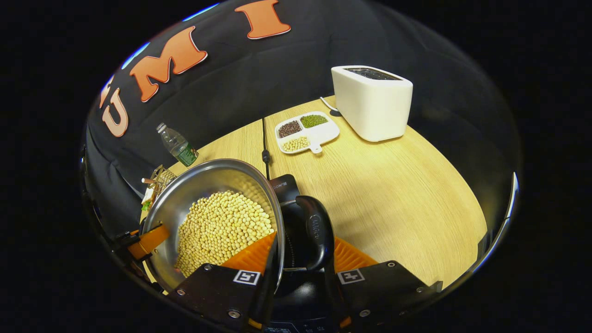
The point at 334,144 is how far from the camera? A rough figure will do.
Around 30 cm.
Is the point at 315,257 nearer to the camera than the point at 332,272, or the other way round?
The point at 332,272, by the look of it.
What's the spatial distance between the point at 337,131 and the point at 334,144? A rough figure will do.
My estimate is 4 cm.
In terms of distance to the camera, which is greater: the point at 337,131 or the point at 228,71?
The farther one is the point at 228,71.
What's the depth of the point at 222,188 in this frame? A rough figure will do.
It's about 23 cm away.
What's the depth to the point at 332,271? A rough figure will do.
About 8 cm.
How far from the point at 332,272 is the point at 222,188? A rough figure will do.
The distance is about 22 cm.
